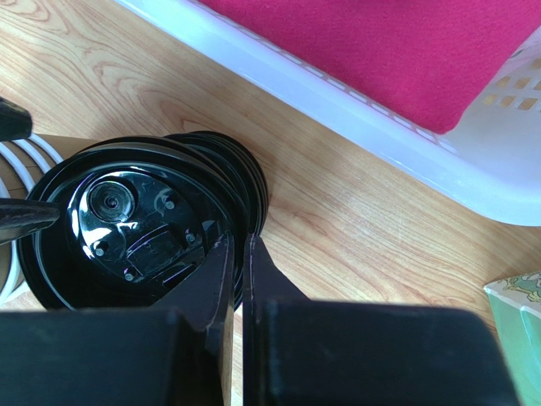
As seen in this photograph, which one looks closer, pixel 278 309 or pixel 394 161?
pixel 278 309

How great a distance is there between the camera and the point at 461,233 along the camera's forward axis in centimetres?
24.8

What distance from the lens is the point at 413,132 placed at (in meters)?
0.143

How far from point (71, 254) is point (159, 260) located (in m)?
0.038

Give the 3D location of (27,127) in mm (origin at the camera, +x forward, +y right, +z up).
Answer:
(110, -79, 24)

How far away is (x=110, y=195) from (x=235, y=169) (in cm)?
7.1

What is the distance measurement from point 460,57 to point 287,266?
0.553 feet

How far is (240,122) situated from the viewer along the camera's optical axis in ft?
0.818

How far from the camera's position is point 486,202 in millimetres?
141

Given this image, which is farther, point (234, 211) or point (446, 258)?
point (446, 258)

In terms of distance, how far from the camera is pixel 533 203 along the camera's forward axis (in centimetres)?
13.9

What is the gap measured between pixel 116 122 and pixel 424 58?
0.675 ft

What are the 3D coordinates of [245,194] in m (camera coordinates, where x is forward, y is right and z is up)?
(0.188, -0.013, 0.004)

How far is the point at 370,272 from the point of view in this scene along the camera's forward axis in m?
0.261

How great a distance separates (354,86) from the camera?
156 millimetres

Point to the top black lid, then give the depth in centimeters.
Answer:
(128, 229), 14.9 centimeters

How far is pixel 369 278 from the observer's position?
262 mm
